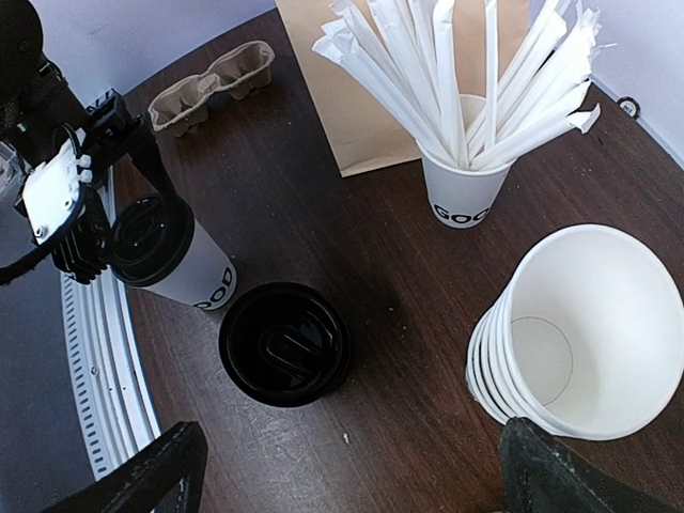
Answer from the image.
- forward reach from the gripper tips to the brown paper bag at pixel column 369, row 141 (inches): 12
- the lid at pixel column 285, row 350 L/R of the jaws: left
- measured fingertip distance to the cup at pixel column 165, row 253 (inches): 9
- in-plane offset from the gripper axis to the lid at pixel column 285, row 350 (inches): 2 to the left and 3 down
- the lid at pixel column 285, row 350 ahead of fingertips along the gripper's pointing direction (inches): 5
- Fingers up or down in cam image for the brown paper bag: up
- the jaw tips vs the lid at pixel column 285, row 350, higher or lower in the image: lower
